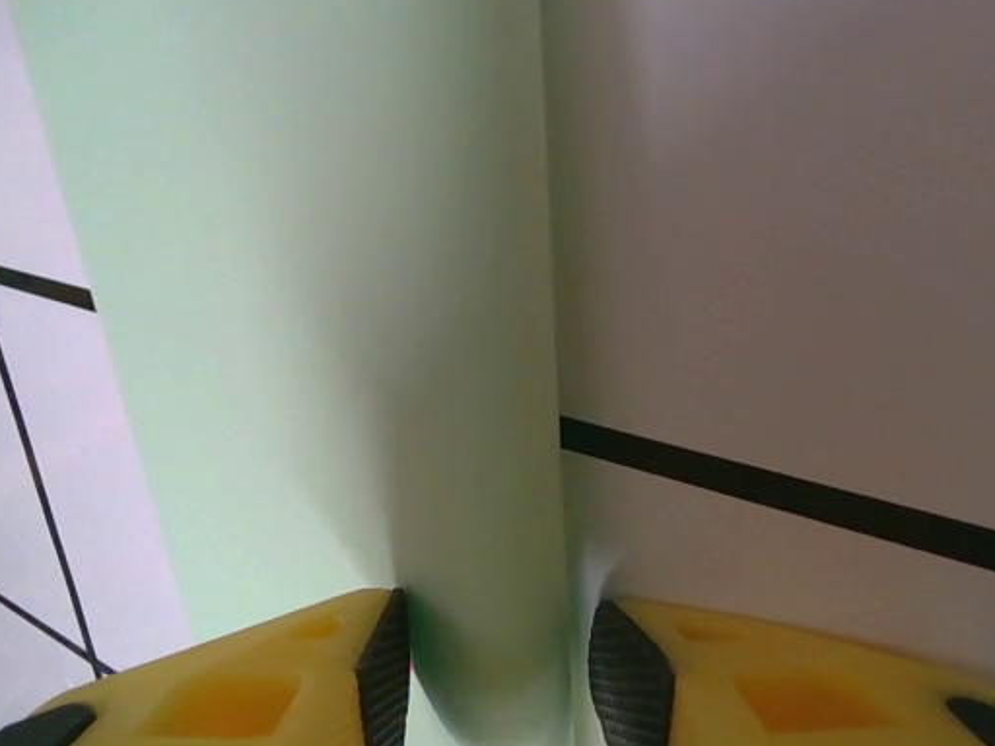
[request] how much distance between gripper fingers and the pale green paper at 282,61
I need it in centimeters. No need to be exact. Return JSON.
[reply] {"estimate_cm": 7}
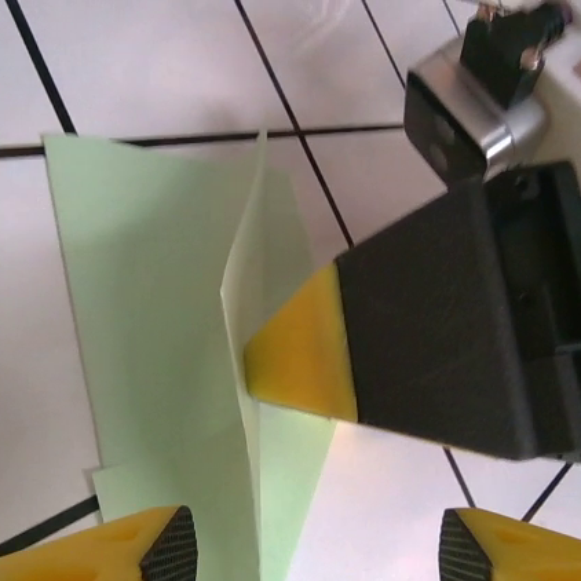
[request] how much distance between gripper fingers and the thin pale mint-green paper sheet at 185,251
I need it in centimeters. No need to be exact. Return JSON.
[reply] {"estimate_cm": 12}
